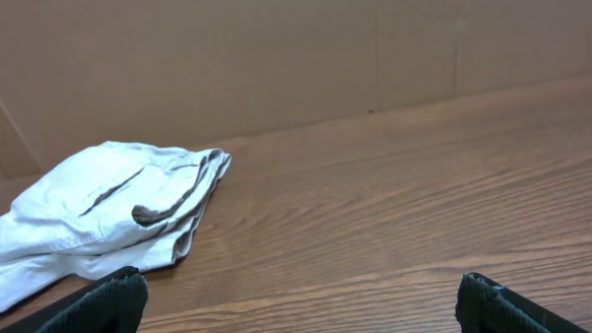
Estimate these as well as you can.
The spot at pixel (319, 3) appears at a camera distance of 53.3 cm.
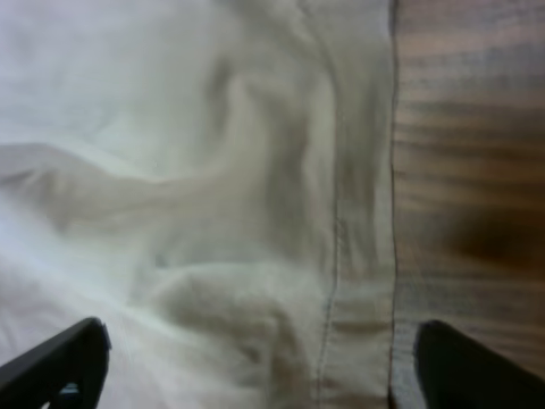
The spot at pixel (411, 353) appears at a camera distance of 13.5 cm.
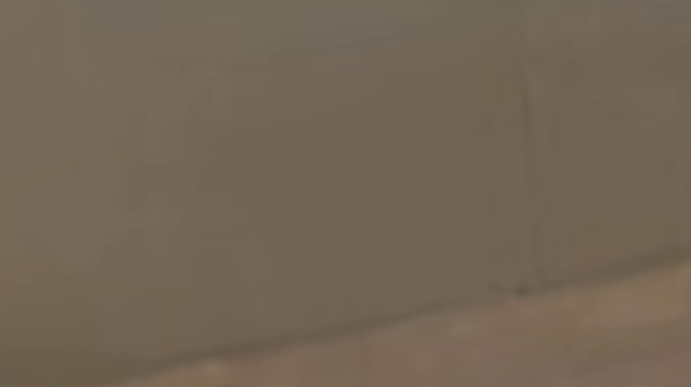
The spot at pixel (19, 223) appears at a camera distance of 63.4 cm.
